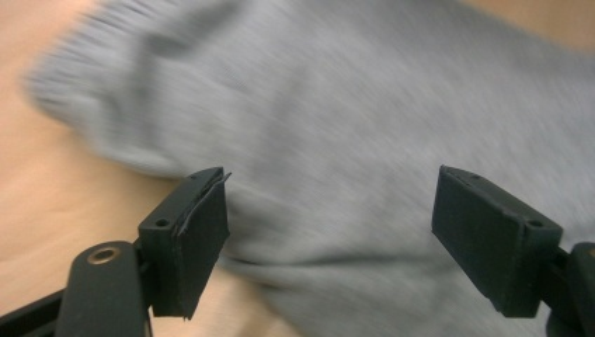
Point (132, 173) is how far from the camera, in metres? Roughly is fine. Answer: I'd say 0.15 metres.
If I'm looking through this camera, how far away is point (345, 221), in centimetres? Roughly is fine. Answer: I'd estimate 14 centimetres.
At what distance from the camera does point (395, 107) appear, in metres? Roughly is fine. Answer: About 0.17 metres from the camera.
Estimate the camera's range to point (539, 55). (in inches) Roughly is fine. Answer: Around 7 inches.
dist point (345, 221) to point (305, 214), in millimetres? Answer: About 19 millimetres, straight-line.
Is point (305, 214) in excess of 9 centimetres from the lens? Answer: yes
